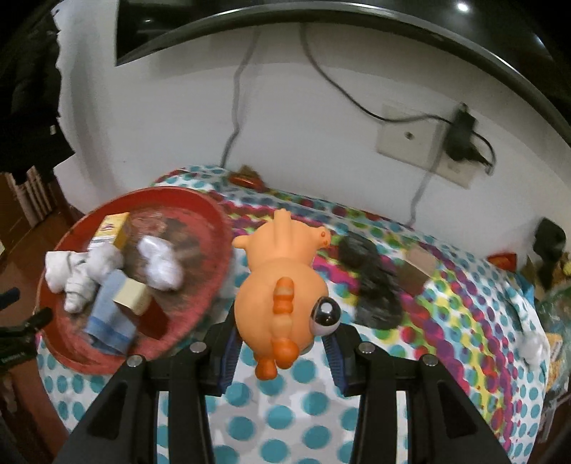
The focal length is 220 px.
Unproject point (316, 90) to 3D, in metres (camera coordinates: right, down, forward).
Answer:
(0.053, -0.239, 0.270)

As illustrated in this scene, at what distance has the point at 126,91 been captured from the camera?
37.5 centimetres

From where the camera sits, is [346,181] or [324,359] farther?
[346,181]

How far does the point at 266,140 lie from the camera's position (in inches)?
14.23

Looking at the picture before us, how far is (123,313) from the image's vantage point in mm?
165

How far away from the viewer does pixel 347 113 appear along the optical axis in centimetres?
27.7

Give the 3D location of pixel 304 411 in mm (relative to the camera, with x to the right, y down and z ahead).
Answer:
(21, 147, 154)

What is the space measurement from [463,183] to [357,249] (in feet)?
0.748

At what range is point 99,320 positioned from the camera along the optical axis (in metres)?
0.150

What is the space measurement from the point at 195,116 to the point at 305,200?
295 millimetres

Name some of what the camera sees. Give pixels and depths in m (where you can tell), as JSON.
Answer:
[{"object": "socket plate", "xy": [410, 143], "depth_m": 0.259}, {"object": "black charger", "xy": [462, 134]}]

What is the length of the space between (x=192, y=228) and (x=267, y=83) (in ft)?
0.881

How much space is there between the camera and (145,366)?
6.3 cm

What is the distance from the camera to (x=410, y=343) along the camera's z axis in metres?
0.200

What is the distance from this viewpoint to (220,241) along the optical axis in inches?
11.82

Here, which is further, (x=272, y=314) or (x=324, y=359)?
(x=324, y=359)

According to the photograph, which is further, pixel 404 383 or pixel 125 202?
pixel 125 202

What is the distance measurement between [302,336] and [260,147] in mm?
369
